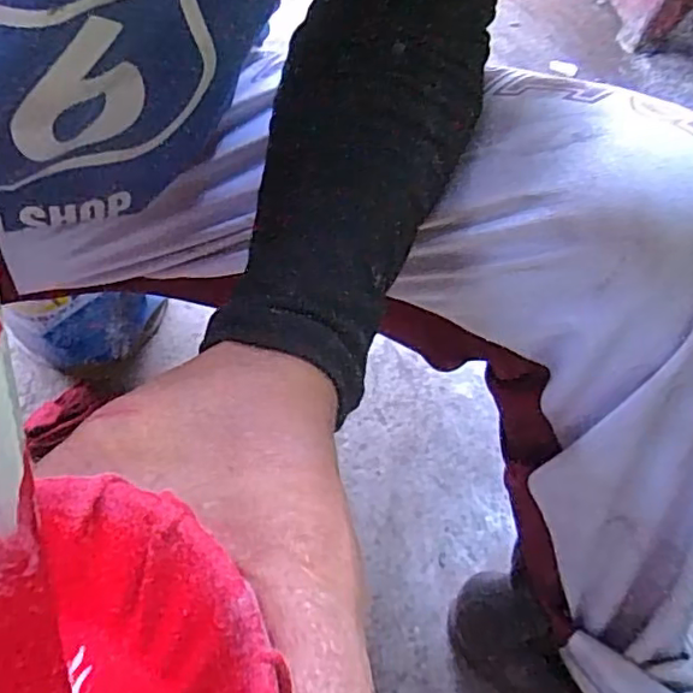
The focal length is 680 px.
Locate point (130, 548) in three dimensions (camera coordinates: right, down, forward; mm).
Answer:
(-41, 37, 130)

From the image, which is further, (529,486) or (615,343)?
(529,486)

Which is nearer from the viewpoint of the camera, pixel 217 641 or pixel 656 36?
pixel 217 641

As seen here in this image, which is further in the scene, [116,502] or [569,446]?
[569,446]

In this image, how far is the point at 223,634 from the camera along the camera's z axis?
4.87 inches

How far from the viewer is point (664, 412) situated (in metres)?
0.322

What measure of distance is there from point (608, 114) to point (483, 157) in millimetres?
52

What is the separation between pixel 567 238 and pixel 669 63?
0.920 m

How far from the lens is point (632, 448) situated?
0.341 meters

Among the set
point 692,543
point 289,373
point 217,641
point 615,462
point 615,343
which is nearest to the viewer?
point 217,641

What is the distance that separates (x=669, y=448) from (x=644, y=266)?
0.373ft

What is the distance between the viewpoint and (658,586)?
41.5cm

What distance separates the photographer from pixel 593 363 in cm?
31.2

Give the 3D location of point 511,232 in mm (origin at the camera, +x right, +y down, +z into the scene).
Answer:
(69, -48, 285)

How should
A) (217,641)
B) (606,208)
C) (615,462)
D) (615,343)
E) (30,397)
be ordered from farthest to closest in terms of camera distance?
1. (30,397)
2. (615,462)
3. (615,343)
4. (606,208)
5. (217,641)

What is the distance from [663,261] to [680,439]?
0.109 meters

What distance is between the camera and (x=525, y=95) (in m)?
0.300

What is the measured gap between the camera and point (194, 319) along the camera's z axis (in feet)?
2.319

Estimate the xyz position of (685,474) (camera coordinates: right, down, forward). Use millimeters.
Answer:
(164, 60, 350)

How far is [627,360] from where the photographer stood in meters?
0.300

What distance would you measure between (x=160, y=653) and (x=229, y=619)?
0.79 inches

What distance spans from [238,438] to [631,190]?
0.180 meters

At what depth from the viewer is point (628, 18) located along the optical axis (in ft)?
3.321
